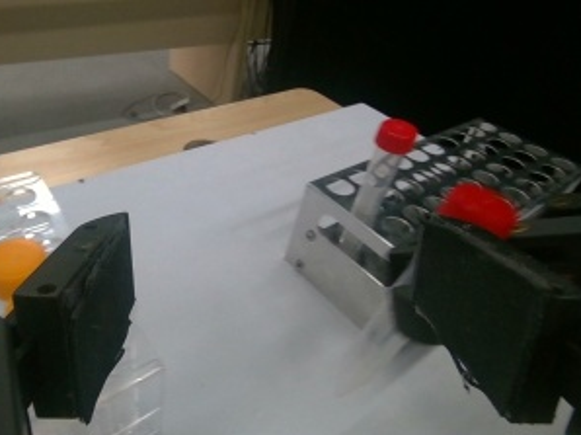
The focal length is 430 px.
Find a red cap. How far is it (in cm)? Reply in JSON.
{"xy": [398, 131], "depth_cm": 22.9}
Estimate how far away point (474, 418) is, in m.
0.254
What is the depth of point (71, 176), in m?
0.412
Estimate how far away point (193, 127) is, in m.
0.512
